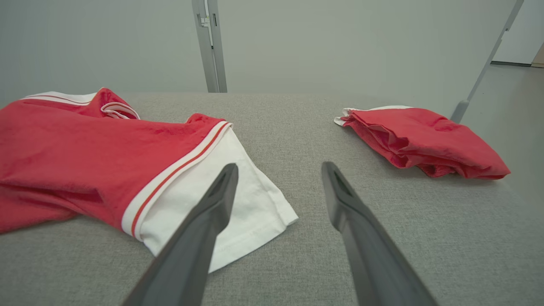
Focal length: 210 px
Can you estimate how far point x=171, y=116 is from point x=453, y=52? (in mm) 923 mm.
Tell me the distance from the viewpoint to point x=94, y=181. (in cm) 18.1 cm.
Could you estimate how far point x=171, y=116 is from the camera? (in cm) 35.4 cm.
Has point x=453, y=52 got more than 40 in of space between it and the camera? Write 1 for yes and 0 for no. 0
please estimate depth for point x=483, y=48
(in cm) 68.6 cm.
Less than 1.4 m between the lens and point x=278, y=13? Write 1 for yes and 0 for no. 1
